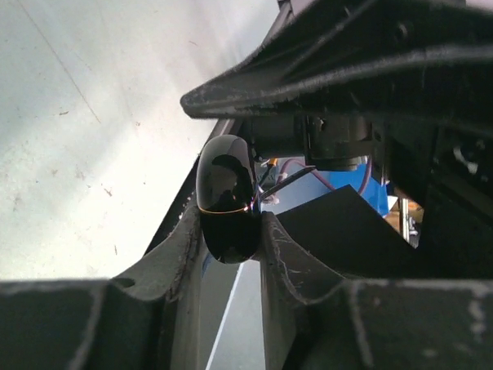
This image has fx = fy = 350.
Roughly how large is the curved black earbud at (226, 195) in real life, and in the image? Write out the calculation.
Real size ≈ 4.9 cm
Edge pixels: (218, 136), (237, 262)
Size in the image = sqrt((237 - 218)^2 + (262 - 136)^2) = 127 px
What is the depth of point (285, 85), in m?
0.119
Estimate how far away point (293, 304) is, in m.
0.061
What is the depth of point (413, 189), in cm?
16.8
